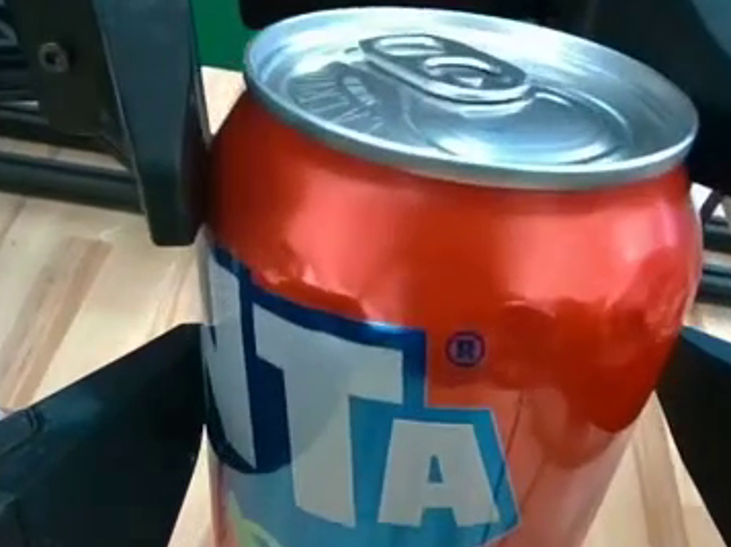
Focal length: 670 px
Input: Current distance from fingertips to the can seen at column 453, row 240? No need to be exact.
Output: 48 millimeters
